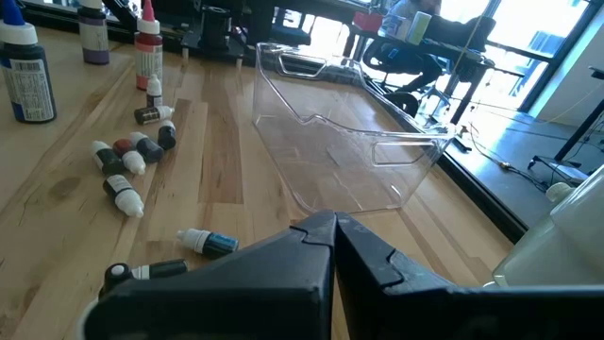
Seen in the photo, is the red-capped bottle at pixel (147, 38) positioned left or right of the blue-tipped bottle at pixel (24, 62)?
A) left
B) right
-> B
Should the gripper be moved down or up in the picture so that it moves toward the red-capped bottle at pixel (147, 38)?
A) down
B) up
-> B
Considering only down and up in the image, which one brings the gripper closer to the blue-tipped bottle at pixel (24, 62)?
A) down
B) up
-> B
